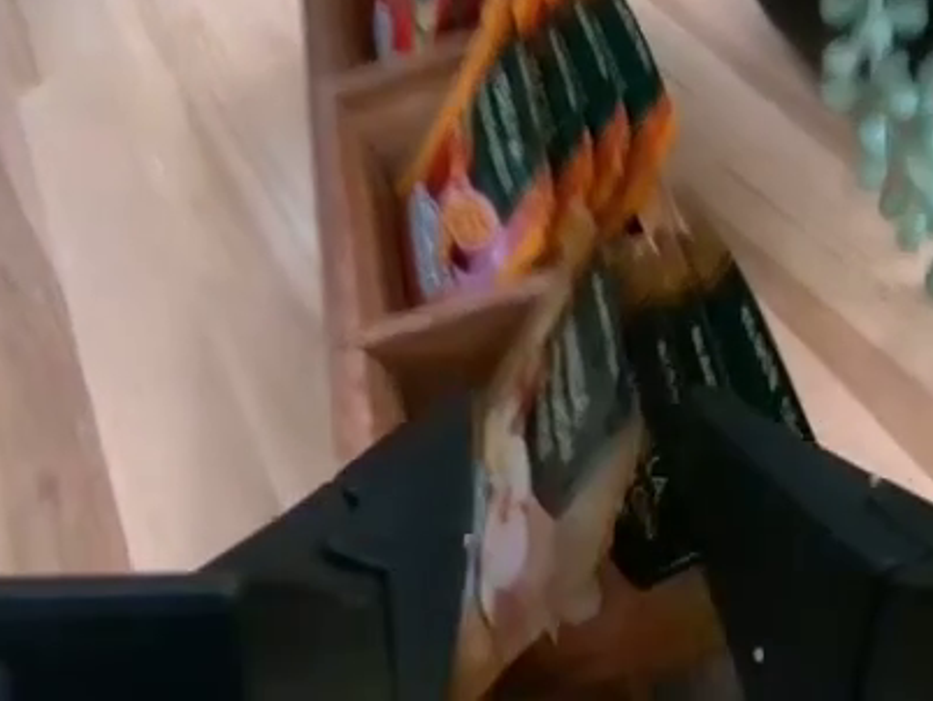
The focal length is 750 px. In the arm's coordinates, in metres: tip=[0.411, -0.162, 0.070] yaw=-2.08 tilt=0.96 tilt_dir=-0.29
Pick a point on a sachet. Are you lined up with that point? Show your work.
Sachet: pixel (560, 435)
Spot straight below the gripper: (608, 439)
Error right in the picture ≈ -0.008 m
Error up in the picture ≈ 0.001 m
Picture right, in the arm's axes = (cos(yaw), sin(yaw)) = (cos(-2.08), sin(-2.08)) = (-0.487, -0.873)
Picture up, in the arm's axes = (-sin(yaw), cos(yaw)) = (0.873, -0.487)
Move = error right * picture right + error up * picture up = -0.008 * (-0.487, -0.873) + 0.001 * (0.873, -0.487) = (0.005, 0.006) m
Target = tip + move = (0.411, -0.162) + (0.005, 0.006) = (0.416, -0.156) m
Distance to move = sqrt(0.005^2 + 0.006^2) = 0.008 m
Lined up (within 0.02 m)? 0.008 < 0.02, so yes
